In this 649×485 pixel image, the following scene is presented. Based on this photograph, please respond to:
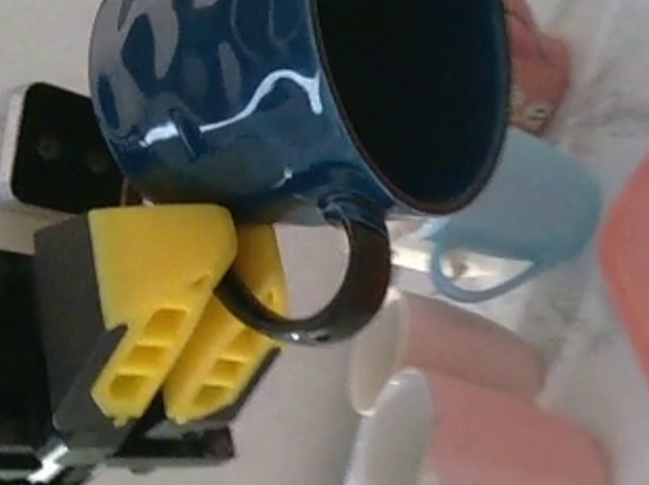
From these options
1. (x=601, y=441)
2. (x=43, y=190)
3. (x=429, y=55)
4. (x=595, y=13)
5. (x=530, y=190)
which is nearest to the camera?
(x=429, y=55)

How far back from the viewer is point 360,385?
0.527 meters

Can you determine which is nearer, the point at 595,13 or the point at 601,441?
the point at 601,441

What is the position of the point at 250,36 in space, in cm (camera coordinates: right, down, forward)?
(-1.6, -4.4, 18.3)

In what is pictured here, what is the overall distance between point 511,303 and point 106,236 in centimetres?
40.8

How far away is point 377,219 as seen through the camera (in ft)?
0.643

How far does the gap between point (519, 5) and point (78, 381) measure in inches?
16.81

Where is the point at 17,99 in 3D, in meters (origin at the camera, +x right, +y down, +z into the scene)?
(-0.100, -0.046, 0.272)

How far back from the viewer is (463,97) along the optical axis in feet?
0.752

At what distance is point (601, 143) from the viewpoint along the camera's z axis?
0.524 m

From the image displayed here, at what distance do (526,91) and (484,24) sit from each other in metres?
0.375

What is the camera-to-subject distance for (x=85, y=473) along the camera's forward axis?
253 mm

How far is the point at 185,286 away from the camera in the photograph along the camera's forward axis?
8.26 inches

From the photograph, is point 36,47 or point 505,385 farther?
point 36,47

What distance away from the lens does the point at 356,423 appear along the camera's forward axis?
83.4 centimetres

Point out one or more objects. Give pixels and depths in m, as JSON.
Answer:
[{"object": "dark blue mug", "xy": [301, 32], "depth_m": 0.173}]

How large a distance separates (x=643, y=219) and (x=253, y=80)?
0.331m

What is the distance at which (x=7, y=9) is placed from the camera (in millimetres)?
761
